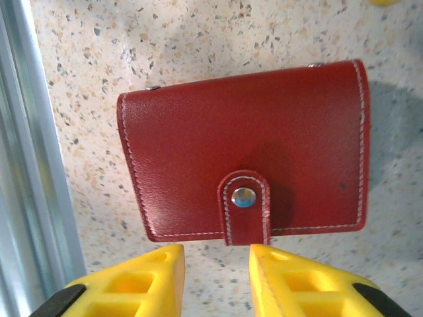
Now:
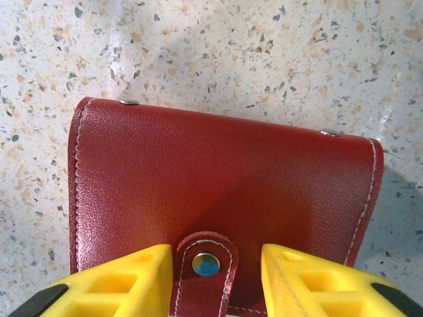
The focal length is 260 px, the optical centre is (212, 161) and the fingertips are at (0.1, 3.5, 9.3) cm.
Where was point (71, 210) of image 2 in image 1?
[133, 181]
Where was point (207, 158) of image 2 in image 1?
[223, 115]
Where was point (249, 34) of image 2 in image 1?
[230, 5]
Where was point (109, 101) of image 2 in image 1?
[138, 91]
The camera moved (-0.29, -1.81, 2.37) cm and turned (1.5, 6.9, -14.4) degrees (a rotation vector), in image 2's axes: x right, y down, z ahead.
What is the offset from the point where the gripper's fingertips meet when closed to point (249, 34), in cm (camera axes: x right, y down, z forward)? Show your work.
Match in image 1: (230, 5)
Lens distortion: small
Corrected for the turn = (230, 5) rotated by (-1.5, -6.9, 14.4) degrees = (235, 21)
Shift in x = 235 - 249 = -14 px
Pixels from centre = 235 - 212 = 23 px
Depth = (focal length × move right - pixels from centre × move ahead) / shift = (260 × (-0.29) - 23 × 2.37) / (-14) = (-75.4 - 54.51) / (-14) = -129.91 / (-14) = 9.3 cm
Right of the camera = (x - centre x) × depth / focal length = (249 - 212) × 9.3 / 260 = 1.3 cm
Down from the camera = (y - centre y) × depth / focal length = (34 - 161) × 9.3 / 260 = -4.5 cm
From the fingertips = (right, down, depth) - fingertips = (1.3, -4.5, 9.3) - (0.1, 3.5, 9.3) = (1.2, -8.0, 0.0) cm
Between the fingers? no
